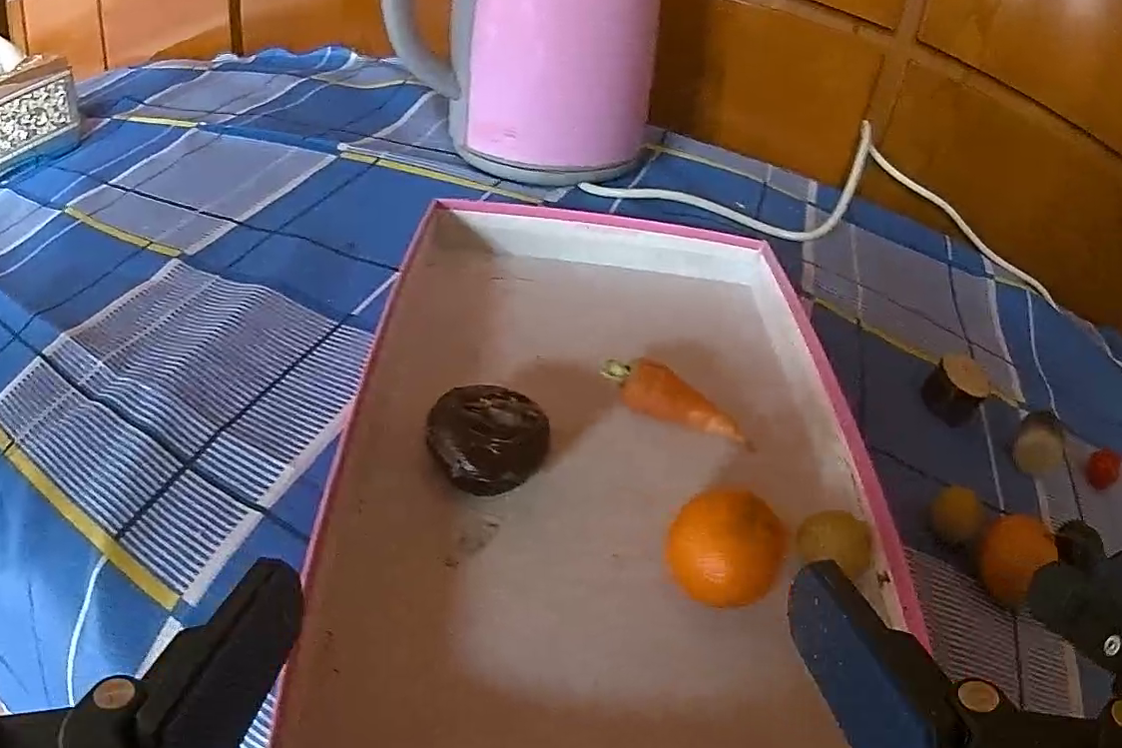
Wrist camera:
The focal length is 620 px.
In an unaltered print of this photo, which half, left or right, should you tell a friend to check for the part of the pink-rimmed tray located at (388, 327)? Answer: left
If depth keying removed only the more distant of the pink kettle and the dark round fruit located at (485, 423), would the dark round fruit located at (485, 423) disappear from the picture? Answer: no
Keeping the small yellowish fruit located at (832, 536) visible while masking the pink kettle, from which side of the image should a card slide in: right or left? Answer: left
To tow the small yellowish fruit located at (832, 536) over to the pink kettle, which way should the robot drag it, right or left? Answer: left
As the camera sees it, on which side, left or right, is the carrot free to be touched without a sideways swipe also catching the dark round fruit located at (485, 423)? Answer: right
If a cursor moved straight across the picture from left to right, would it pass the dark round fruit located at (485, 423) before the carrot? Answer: yes
